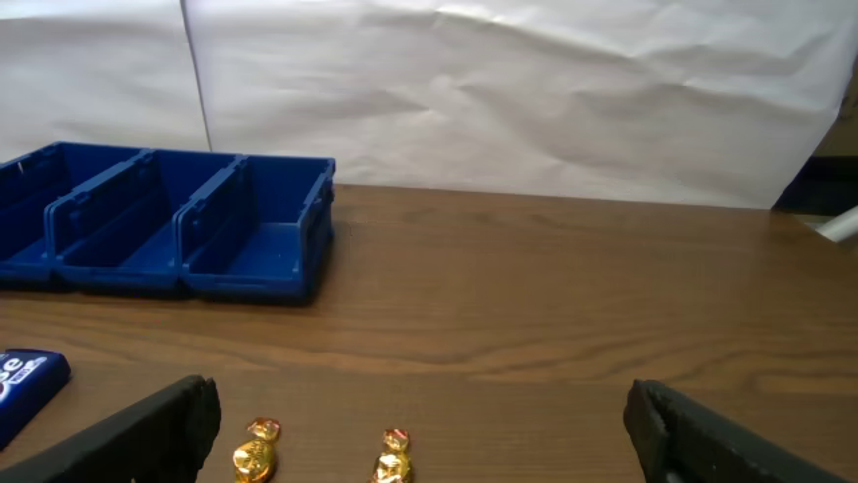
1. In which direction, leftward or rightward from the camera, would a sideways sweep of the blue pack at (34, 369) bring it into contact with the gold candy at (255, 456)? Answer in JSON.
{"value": "rightward"}
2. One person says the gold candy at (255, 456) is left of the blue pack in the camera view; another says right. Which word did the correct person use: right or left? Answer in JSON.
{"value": "right"}
